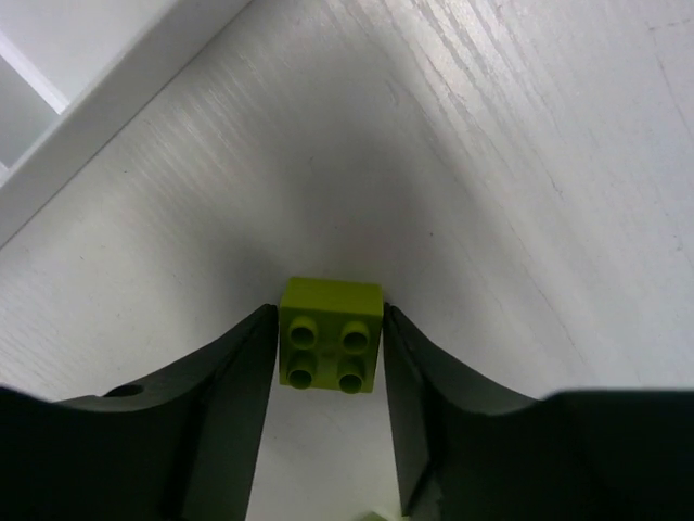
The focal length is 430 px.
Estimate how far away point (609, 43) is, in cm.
11.0
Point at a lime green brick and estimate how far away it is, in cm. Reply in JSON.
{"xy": [331, 319], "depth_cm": 13.0}
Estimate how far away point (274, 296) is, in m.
0.15
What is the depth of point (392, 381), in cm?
11.6
